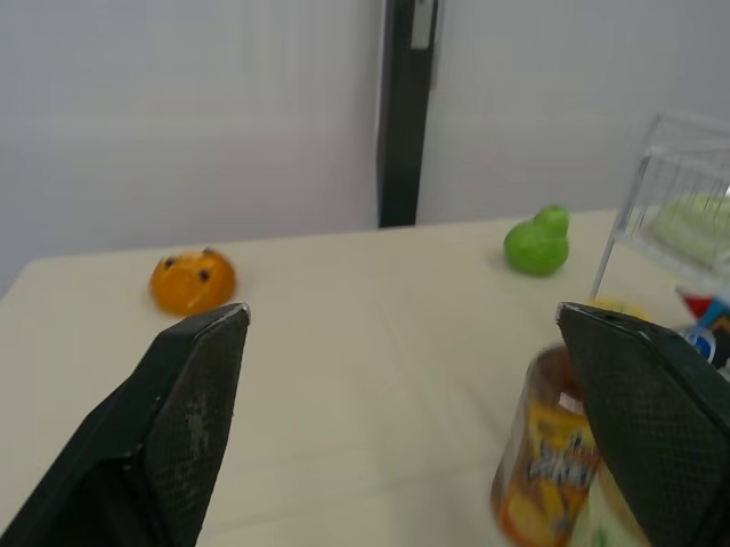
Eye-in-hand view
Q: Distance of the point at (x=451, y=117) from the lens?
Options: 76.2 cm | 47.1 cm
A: 76.2 cm
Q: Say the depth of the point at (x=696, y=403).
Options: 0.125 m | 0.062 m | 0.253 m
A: 0.062 m
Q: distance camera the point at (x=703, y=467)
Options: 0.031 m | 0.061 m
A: 0.061 m
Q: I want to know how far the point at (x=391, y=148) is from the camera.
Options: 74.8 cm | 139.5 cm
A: 74.8 cm
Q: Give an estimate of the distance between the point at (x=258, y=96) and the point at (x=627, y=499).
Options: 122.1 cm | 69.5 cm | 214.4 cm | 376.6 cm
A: 69.5 cm
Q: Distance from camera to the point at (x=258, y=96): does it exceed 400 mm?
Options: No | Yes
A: Yes
